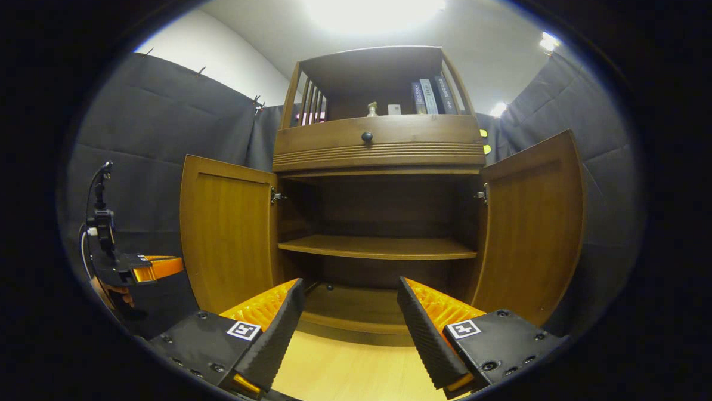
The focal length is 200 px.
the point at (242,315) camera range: 75 millimeters
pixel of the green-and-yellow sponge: green-and-yellow sponge not found
